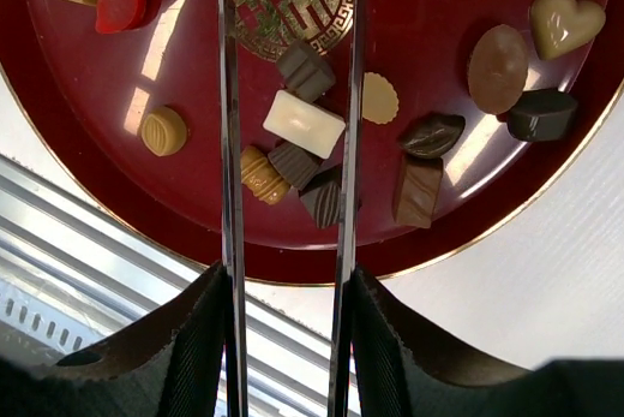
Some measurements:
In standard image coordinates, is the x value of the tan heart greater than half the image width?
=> Yes
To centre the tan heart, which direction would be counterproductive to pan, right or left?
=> Left
